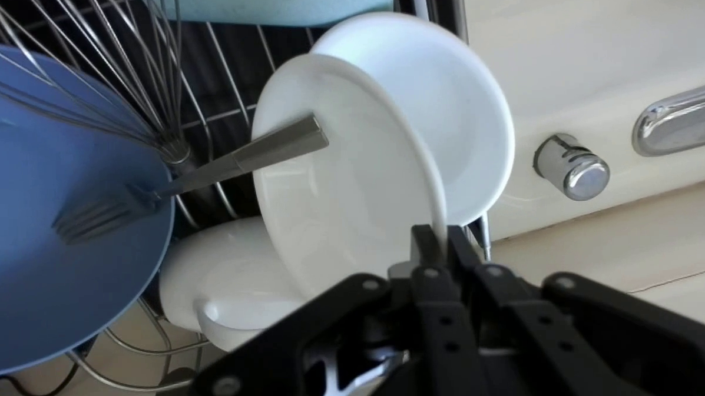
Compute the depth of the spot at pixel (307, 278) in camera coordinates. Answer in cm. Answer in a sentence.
The spot at pixel (307, 278) lies at roughly 24.8 cm from the camera.
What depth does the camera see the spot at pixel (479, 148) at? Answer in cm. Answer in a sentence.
The spot at pixel (479, 148) appears at a camera distance of 22.5 cm.
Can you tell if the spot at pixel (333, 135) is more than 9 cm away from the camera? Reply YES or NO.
YES
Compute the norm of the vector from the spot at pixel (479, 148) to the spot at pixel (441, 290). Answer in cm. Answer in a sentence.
The distance from the spot at pixel (479, 148) to the spot at pixel (441, 290) is 12.7 cm.
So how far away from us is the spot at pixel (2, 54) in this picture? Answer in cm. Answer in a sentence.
In camera coordinates, the spot at pixel (2, 54) has a depth of 25.6 cm.
